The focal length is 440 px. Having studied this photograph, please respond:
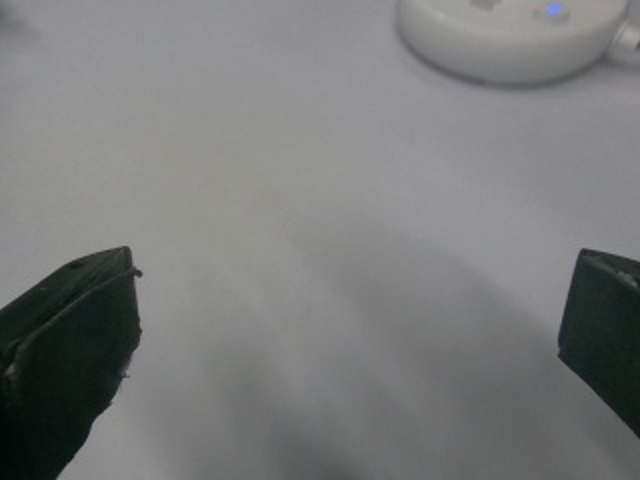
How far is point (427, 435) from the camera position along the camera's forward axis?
0.14 meters

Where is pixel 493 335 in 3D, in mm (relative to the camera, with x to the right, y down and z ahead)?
(60, 33, 154)

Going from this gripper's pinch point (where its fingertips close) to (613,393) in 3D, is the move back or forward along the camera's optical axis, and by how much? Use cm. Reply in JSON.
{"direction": "back", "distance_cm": 3.4}

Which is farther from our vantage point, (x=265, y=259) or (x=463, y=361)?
(x=265, y=259)

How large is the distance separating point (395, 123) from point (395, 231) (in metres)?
0.07

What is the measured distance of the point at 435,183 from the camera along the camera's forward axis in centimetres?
19.6

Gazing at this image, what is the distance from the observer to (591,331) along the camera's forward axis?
0.08 meters

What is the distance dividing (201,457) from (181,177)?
0.12 metres

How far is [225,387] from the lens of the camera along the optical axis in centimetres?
14.6

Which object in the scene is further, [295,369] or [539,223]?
[539,223]

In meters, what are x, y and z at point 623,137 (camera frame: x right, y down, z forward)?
(0.142, -0.048, 0.208)

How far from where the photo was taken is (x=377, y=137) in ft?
0.70

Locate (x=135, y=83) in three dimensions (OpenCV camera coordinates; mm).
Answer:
(-107, -91, 246)

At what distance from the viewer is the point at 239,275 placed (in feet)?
0.56

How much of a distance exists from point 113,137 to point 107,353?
17.7cm

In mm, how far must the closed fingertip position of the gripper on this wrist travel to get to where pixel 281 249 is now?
68

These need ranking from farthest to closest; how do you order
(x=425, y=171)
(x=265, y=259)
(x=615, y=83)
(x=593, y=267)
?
(x=615, y=83) > (x=425, y=171) > (x=265, y=259) > (x=593, y=267)

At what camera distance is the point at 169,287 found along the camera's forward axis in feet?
0.55

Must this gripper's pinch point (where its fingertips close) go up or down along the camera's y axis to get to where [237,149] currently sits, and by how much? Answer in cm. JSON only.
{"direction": "up", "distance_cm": 5.1}

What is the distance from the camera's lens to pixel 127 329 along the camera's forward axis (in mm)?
81

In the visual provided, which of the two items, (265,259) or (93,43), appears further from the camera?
(93,43)

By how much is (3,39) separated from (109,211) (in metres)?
0.19

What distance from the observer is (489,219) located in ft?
0.60

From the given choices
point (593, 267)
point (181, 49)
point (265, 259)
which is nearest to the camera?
point (593, 267)

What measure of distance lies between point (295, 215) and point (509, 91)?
0.14 m

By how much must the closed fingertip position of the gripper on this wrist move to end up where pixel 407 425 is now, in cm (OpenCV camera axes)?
(2.3, 5.2, 2.5)
